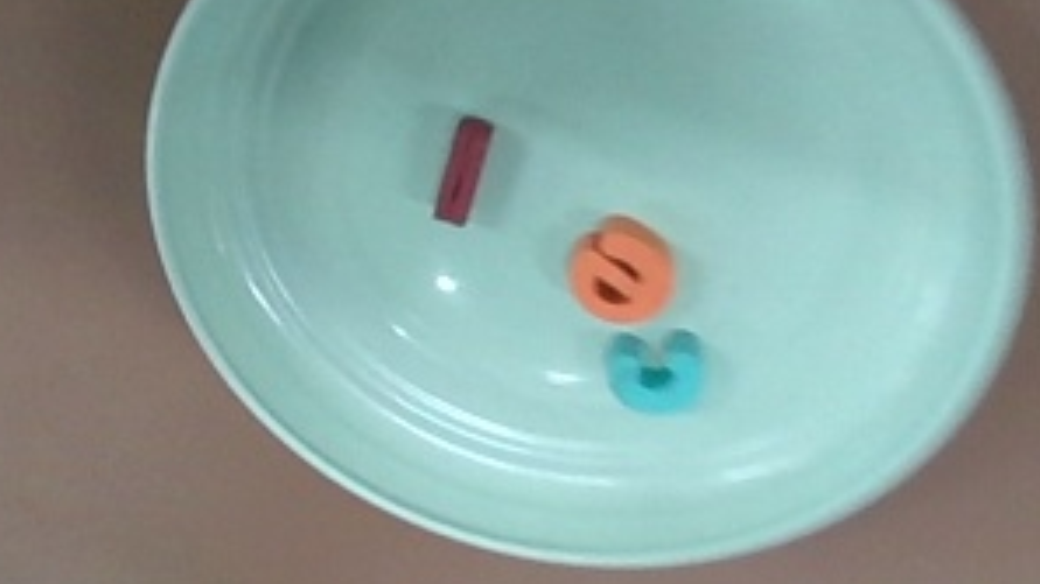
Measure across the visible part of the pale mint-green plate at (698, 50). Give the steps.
True size ≈ 19.5 cm
Opposite edges: (152, 190), (1027, 190)
Size in the image = 1027 - 152 = 875 px
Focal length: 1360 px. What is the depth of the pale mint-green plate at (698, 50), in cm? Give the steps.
Depth = focal length * true size / size in the image = 1360 * 19.5 / 875 = 30.3 cm
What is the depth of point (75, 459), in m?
0.405
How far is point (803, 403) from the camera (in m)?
0.338
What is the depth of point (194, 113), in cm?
31.0
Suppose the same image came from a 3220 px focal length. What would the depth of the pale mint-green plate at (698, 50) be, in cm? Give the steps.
Depth = focal length * true size / size in the image = 3220 * 19.5 / 875 = 71.8 cm
